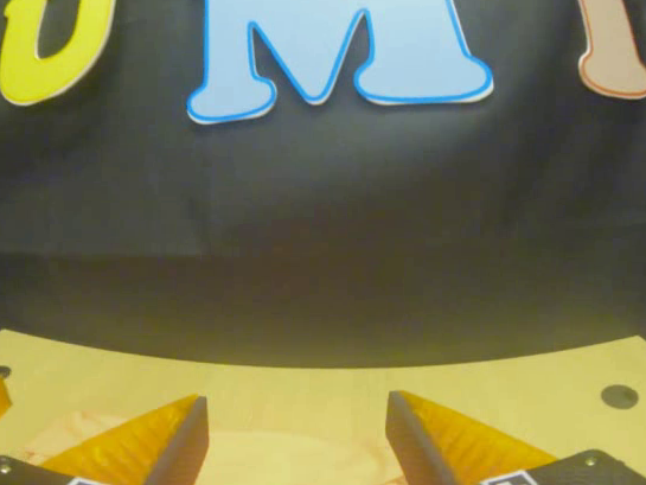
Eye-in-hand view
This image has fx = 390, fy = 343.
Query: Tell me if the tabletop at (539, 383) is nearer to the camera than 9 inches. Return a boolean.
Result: False
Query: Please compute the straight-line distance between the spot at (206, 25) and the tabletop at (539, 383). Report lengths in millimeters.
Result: roughly 648 millimeters
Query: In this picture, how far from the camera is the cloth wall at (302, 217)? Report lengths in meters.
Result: It's roughly 0.420 meters from the lens.
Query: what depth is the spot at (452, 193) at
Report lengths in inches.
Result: Depth: 15.7 inches.
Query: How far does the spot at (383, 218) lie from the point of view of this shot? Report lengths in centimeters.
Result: Around 41.2 centimeters.
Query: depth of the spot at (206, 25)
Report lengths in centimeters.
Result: Looks like 38.8 centimeters.
